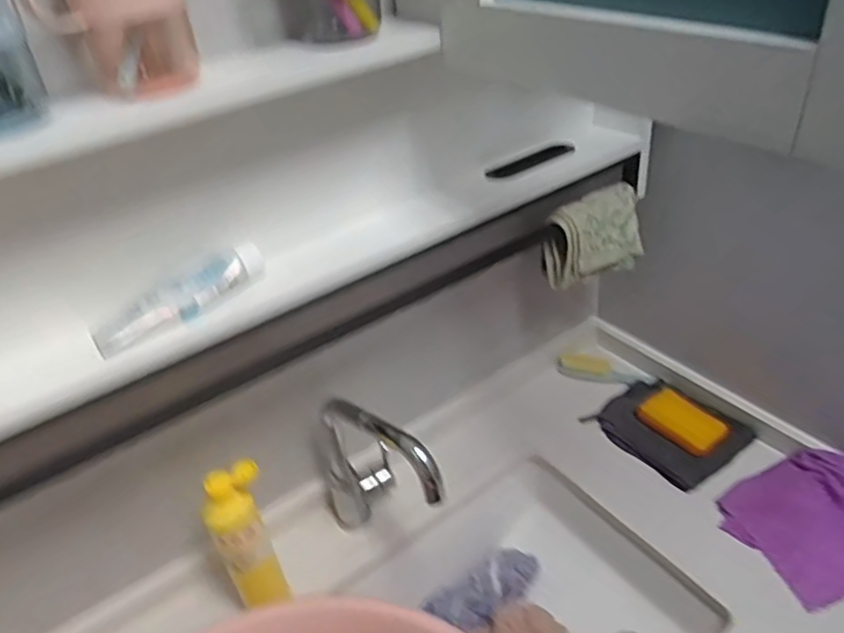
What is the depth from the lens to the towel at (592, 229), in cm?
85.4
